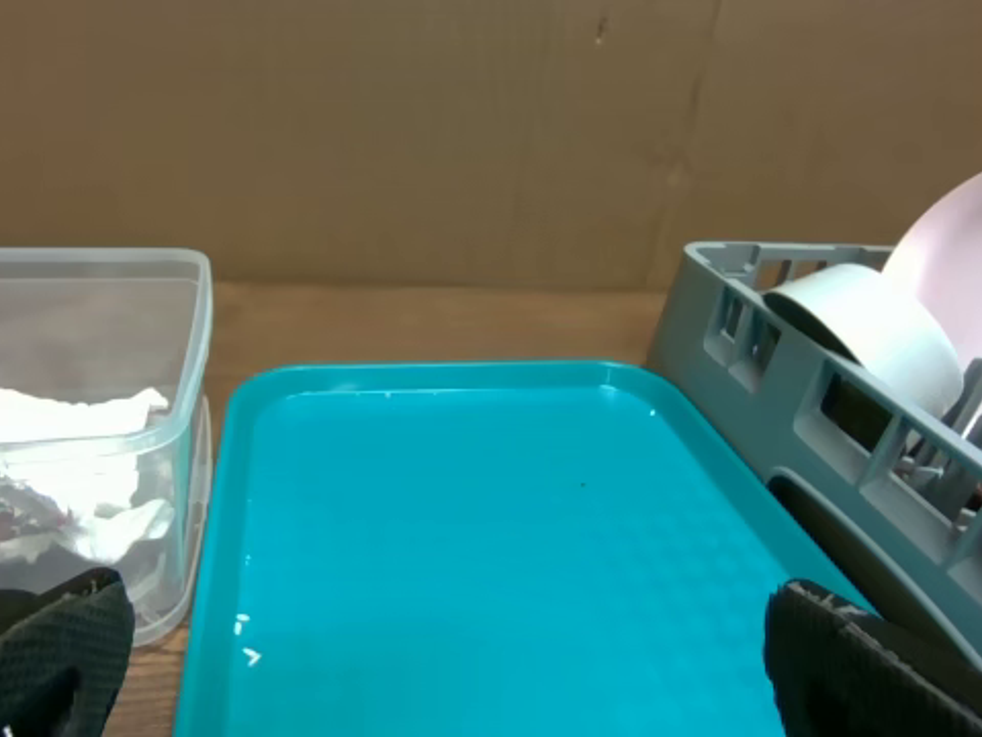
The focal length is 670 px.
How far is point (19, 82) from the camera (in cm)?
49.9
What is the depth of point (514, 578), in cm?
31.8
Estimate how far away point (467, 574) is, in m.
0.318
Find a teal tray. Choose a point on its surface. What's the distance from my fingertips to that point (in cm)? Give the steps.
Where the fingertips would meet: at (448, 606), depth ≈ 9.5 cm
Teal tray: at (502, 545), depth ≈ 33.6 cm
Forward = object depth − fingertip depth = 33.6 − 9.5 = 24.1 cm
Right of the fingertips ≈ 2.5 cm
Down from the fingertips ≈ 5.5 cm
Total distance = √(forward² + right² + down²) = √(24.1² + 2.5² + 5.5²) = 24.8 cm
